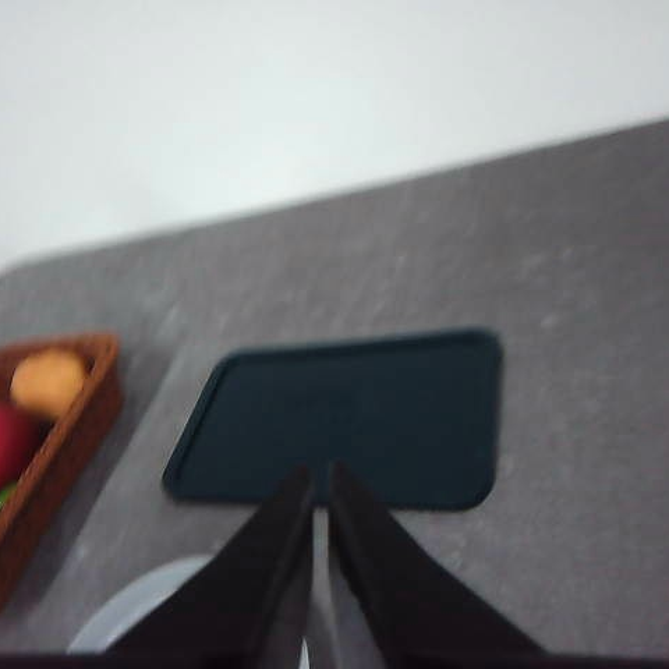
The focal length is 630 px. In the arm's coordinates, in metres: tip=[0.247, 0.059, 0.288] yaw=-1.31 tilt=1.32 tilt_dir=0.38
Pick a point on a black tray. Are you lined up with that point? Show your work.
Black tray: at (404, 407)
Going straight down, the gripper lands: below the image
Gap right in the image ≈ -0.036 m
Gap up in the image ≈ 0.267 m
Image right, in the arm's axes = (cos(yaw), sin(yaw)) = (cos(-1.31), sin(-1.31)) = (0.258, -0.966)
Image up, in the arm's axes = (-sin(yaw), cos(yaw)) = (0.966, 0.258)
Move = gap right · image right + gap up · image up = -0.036 · (0.258, -0.966) + 0.267 · (0.966, 0.258) = (0.249, 0.104) m
Goal = tip + move = (0.247, 0.059) + (0.249, 0.104) = (0.496, 0.163) m
Distance to move = √(0.249² + 0.104²) = 0.270 m
Lined up (within 0.02 m)? 0.270 ≥ 0.02, so no
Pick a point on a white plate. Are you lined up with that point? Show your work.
White plate: at (144, 593)
Going straight down, the gripper lands: below the image
Gap right in the image ≈ -0.234 m
Gap up in the image ≈ 0.157 m
Image right, in the arm's axes = (cos(yaw), sin(yaw)) = (cos(-1.31), sin(-1.31)) = (0.258, -0.966)
Image up, in the arm's axes = (-sin(yaw), cos(yaw)) = (0.966, 0.258)
Move = gap right · image right + gap up · image up = -0.234 · (0.258, -0.966) + 0.157 · (0.966, 0.258) = (0.091, 0.267) m
Goal = tip + move = (0.247, 0.059) + (0.091, 0.267) = (0.338, 0.326) m
Distance to move = √(0.091² + 0.267²) = 0.282 m
Lined up (within 0.02 m)? 0.282 ≥ 0.02, so no
